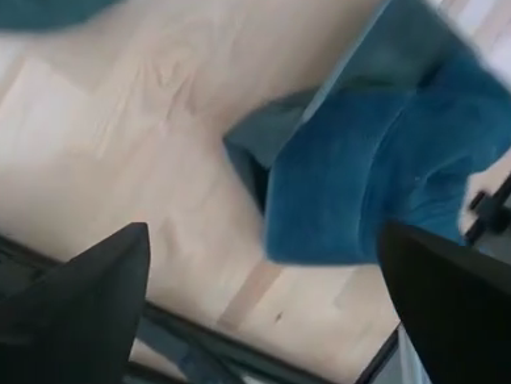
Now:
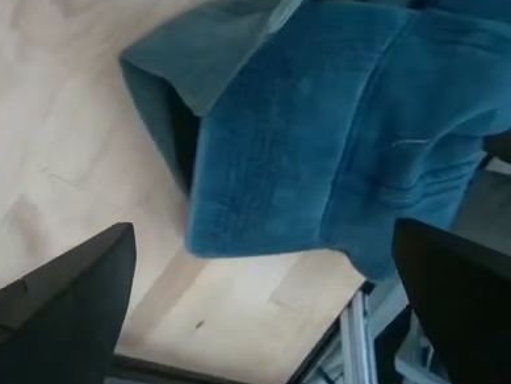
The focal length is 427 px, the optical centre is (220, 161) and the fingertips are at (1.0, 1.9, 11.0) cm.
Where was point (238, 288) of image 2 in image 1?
[306, 291]
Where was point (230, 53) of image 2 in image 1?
[280, 134]
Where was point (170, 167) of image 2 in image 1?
[253, 201]
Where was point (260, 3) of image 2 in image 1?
[303, 99]
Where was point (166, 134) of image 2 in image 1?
[249, 180]
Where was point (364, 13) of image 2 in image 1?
[377, 98]
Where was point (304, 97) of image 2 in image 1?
[335, 155]
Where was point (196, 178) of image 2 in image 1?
[266, 204]
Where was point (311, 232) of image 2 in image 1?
[353, 246]
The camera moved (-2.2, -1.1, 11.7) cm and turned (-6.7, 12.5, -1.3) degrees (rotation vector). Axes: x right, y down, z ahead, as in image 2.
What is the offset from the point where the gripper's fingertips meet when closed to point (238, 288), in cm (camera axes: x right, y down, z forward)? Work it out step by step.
In image 1: (306, 291)
Lens distortion: small
Without the rotation = (306, 291) rotated by (6.7, -12.5, 1.3) degrees = (208, 237)
Disparity in y = 237 − 288 = -51 px
Pixels from centre = 237 − 161 = 76 px
Depth = (focal length × move down − pixels from centre × move ahead) ÷ disparity = (427 × (-1.1) − 76 × 11.7) ÷ (-51) = (-469.7 − 889.2) ÷ (-51) = -1358.9 ÷ (-51) = 26.6 cm
Right of the camera = (x − centre x) × depth ÷ focal length = (238 − 220) × 26.6 ÷ 427 = 1.1 cm
Down from the camera = (y − centre y) × depth ÷ focal length = (288 − 161) × 26.6 ÷ 427 = 7.9 cm
From the fingertips = (right, down, depth) − fingertips = (1.1, 7.9, 26.6) − (1.0, 1.9, 11.0) = (0.1, 6.0, 15.6) cm
If I closed now, would that point be between the fingertips? no
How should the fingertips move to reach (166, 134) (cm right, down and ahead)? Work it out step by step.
In image 1: (249, 180)
Lens distortion: small, but the parallax is too slight for a reliable depth
Estimated depth ≈ 19.1 cm
Right of the camera = (x − centre x) × depth ÷ focal length = (166 − 220) × 19.1 ÷ 427 = -2.4 cm
Down from the camera = (y − centre y) × depth ÷ focal length = (134 − 161) × 19.1 ÷ 427 = -1.2 cm
From the fingertips = (right, down, depth) − fingertips = (-2.4, -1.2, 19.1) − (1.0, 1.9, 11.0) = (-3.4, -3.1, 8.1) cm
If I closed now, would that point be between the fingertips? no
